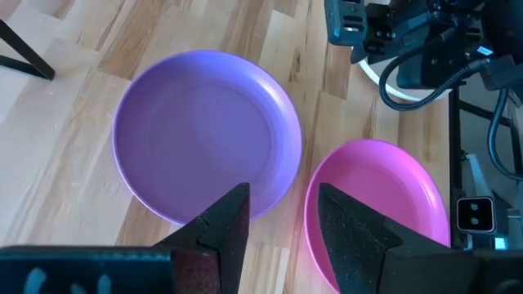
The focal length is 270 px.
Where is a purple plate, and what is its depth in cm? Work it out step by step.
Location: (207, 131)
Edge pixels: (114, 144), (299, 127)
Size in pixels = sqrt((299 - 114)**2 + (144 - 127)**2) = 186 px
Actual size ~ 19.6 cm
Distance from the camera = focal length * actual size / size in pixels = 270 * 19.6 / 186 = 28.5 cm
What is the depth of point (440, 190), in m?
0.38
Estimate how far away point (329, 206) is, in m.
0.09
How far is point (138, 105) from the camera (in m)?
0.27
